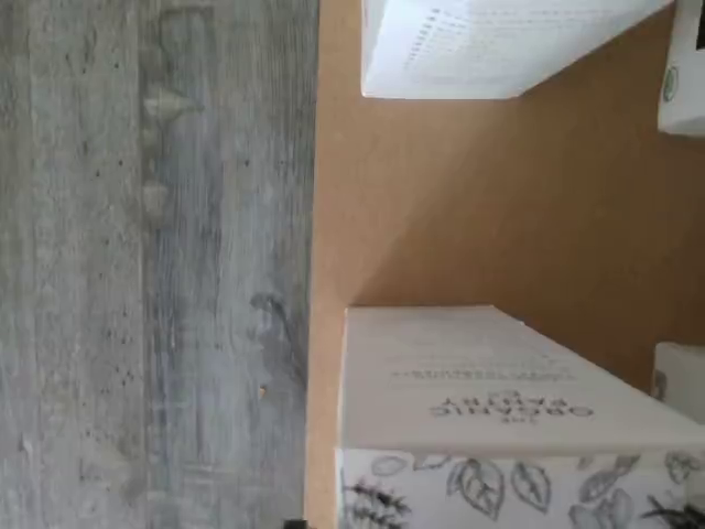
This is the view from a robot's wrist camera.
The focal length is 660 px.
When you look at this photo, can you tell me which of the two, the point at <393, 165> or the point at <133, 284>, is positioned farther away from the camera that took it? The farther one is the point at <133, 284>.
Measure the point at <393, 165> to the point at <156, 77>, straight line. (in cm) Just about 14.4 centimetres.
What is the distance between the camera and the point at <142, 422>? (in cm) 36.2 centimetres from the camera.
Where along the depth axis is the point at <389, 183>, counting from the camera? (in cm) About 28.5 centimetres.
